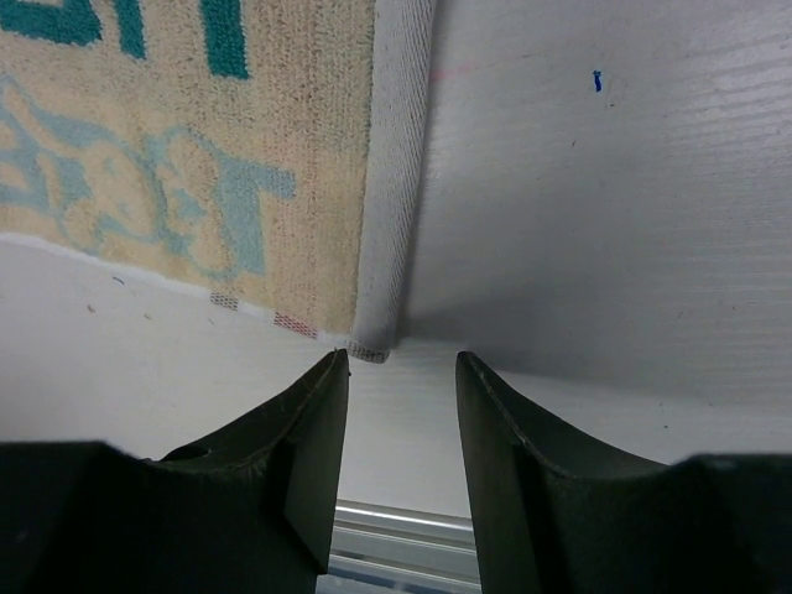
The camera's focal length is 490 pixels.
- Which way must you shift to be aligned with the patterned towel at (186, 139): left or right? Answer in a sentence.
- The lateral correction needed for the patterned towel is to the left.
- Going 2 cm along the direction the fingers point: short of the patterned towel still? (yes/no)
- yes
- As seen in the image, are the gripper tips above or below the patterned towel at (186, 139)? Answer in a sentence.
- In the image, the gripper tips are below the patterned towel at (186, 139).
